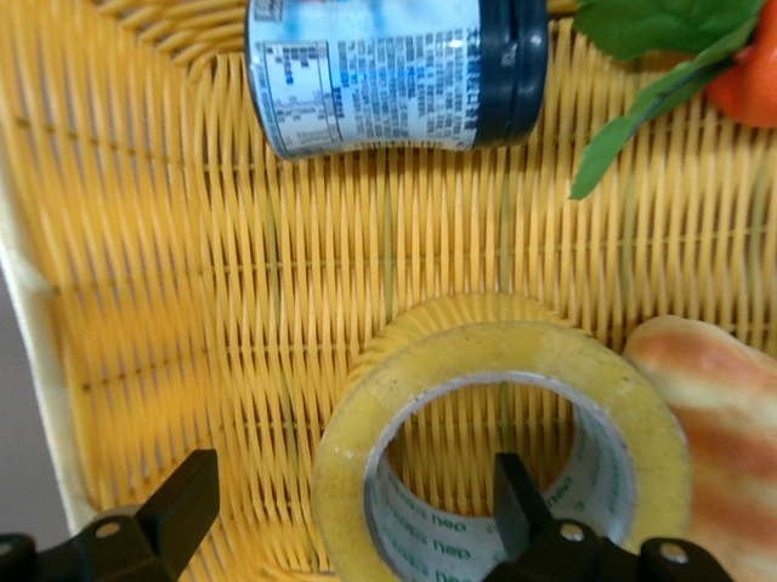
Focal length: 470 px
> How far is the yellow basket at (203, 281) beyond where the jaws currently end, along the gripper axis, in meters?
Roughly 0.031 meters ahead of the tips.
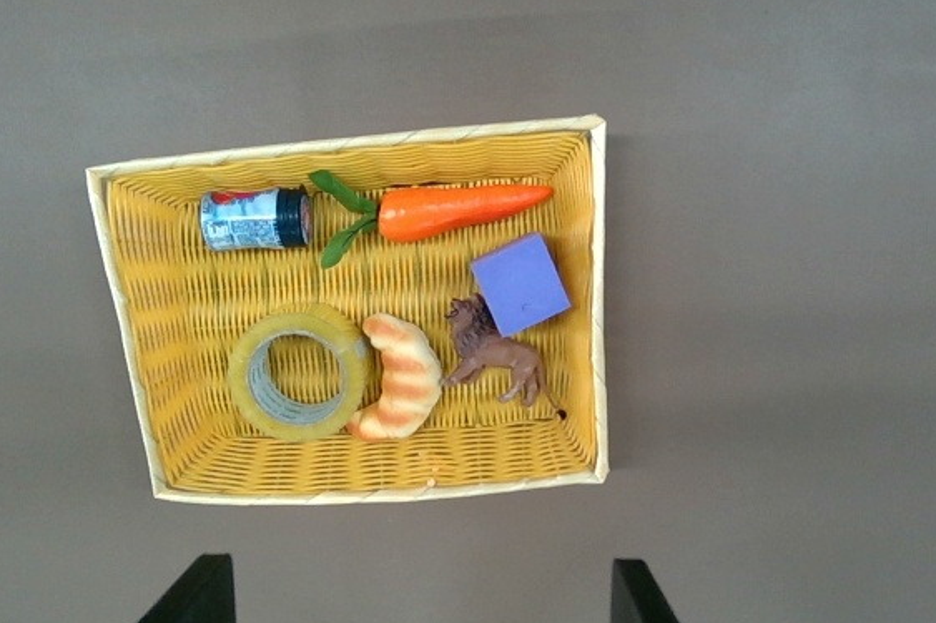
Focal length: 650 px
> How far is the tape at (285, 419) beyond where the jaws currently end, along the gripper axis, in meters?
Roughly 0.381 meters ahead of the tips.
